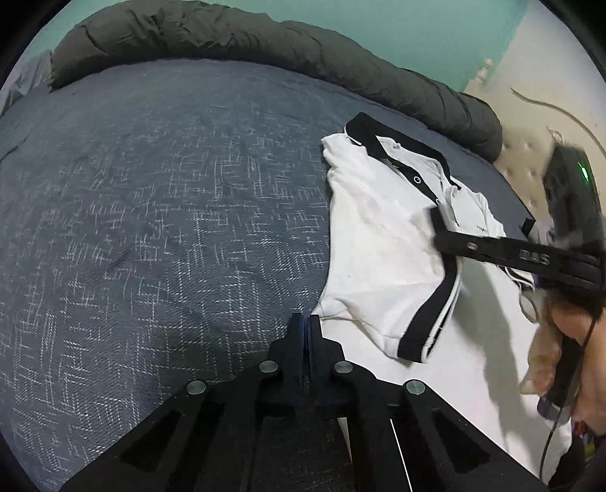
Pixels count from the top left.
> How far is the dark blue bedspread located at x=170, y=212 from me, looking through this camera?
14.3 cm
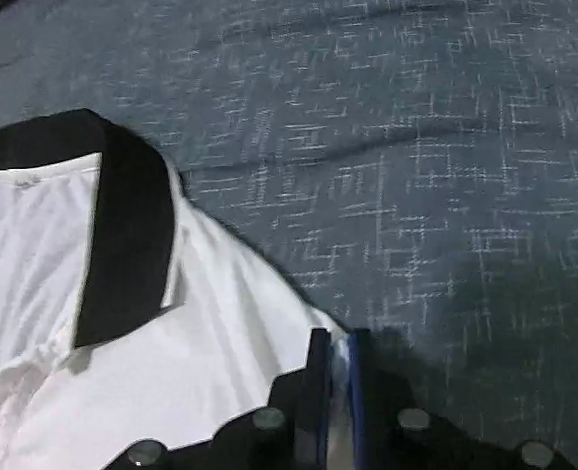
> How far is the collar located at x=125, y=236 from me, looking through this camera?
15.9 cm
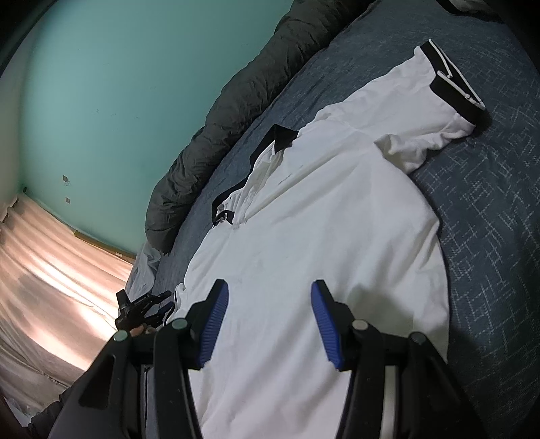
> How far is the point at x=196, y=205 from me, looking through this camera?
89.1 cm
